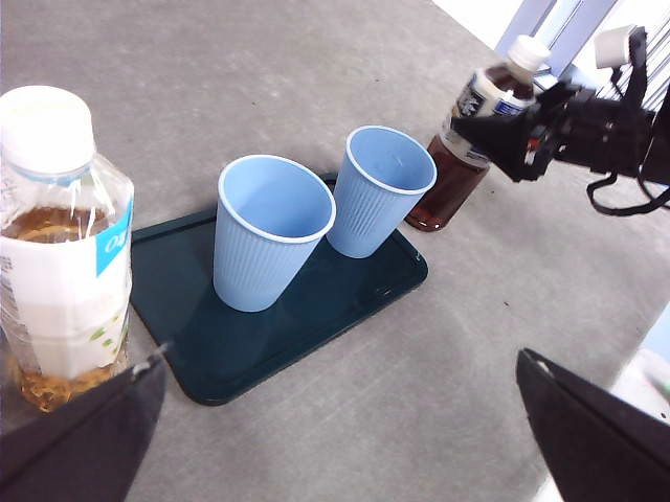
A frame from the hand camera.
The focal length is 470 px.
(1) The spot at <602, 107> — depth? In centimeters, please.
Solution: approximately 37.6cm
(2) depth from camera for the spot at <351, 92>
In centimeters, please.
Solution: approximately 67.3cm
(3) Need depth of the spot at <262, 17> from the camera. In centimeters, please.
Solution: approximately 72.1cm
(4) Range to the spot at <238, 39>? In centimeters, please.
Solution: approximately 65.8cm
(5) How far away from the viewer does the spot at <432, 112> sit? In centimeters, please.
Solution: approximately 71.7cm
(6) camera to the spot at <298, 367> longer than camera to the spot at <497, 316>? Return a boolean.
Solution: false
